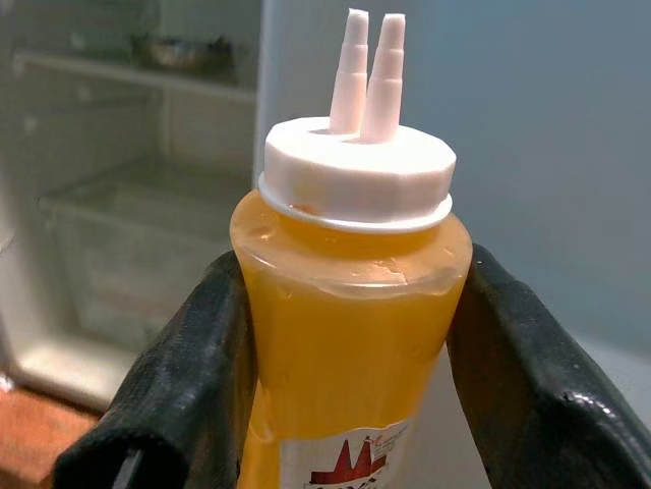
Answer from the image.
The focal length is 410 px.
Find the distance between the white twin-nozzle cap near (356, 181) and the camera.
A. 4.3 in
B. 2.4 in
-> B.
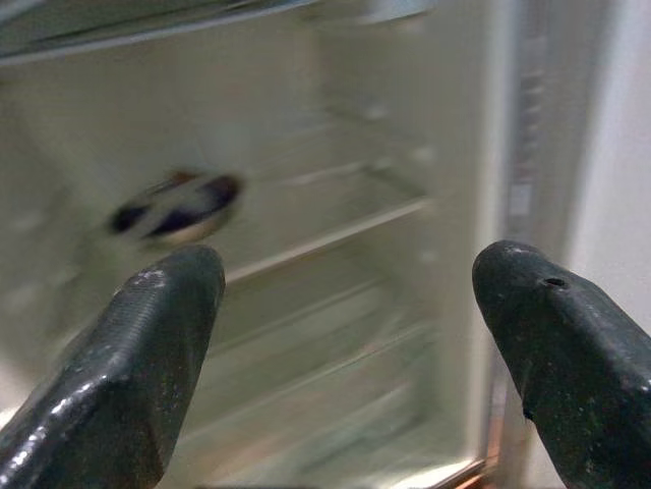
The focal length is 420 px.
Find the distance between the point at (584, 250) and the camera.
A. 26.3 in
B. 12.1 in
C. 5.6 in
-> B.
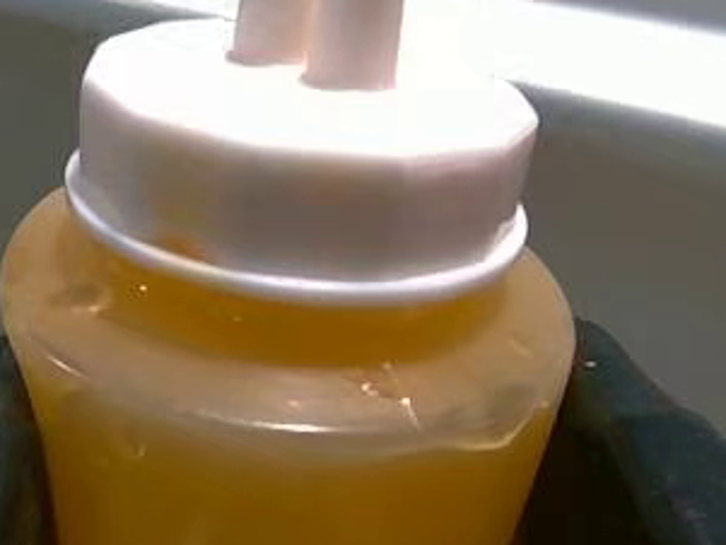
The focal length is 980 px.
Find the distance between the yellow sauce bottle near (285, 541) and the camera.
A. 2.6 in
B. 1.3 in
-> A.
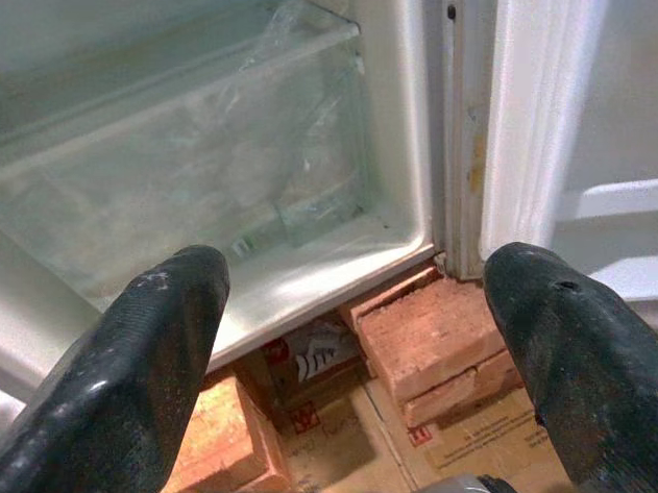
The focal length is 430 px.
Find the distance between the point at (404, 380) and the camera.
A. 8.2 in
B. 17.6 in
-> B.
